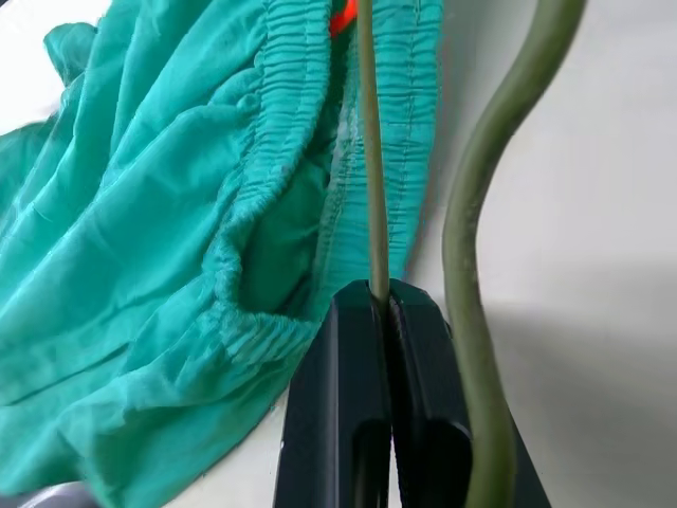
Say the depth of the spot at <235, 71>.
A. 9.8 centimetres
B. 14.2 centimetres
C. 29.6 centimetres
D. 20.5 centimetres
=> B.
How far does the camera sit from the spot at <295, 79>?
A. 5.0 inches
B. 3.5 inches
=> A.
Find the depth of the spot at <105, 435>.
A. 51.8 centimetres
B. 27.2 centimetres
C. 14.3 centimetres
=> C.
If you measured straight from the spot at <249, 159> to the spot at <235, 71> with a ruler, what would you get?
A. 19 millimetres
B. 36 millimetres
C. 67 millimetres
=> B.
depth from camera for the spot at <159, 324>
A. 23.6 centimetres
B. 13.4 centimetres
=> B.
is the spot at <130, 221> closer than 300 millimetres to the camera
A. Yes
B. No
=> A.
